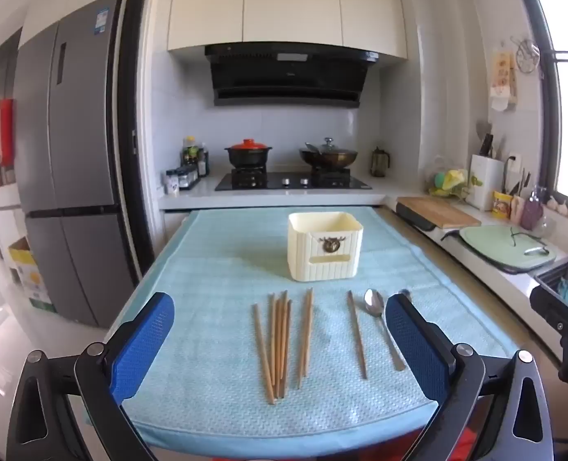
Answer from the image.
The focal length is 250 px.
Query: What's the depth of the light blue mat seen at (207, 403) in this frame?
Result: Close to 28.1 centimeters.
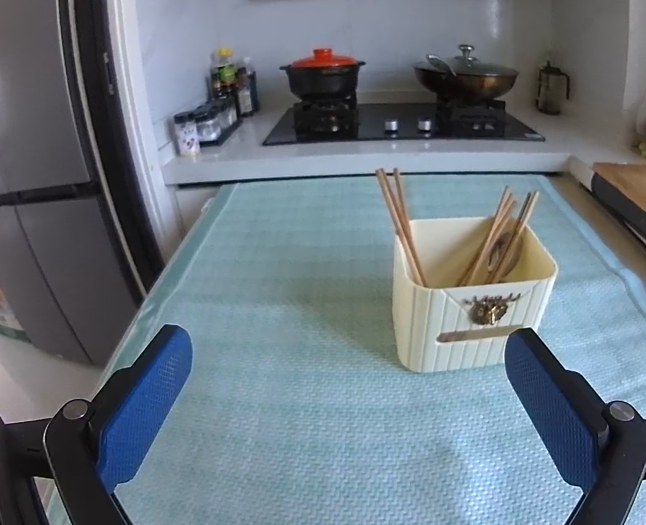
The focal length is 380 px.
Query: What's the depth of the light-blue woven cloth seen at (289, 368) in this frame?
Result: Close to 42.7 centimeters.
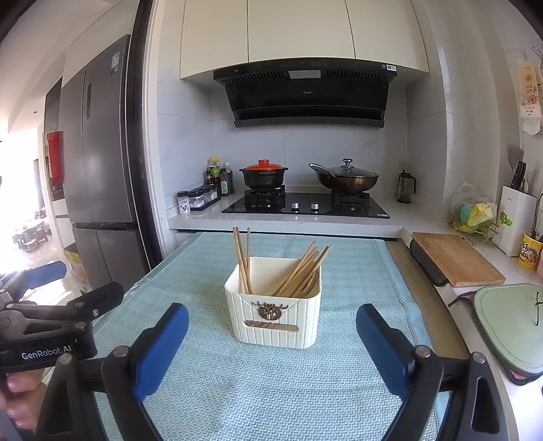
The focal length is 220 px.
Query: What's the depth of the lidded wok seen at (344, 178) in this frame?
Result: Close to 94.2 centimeters.
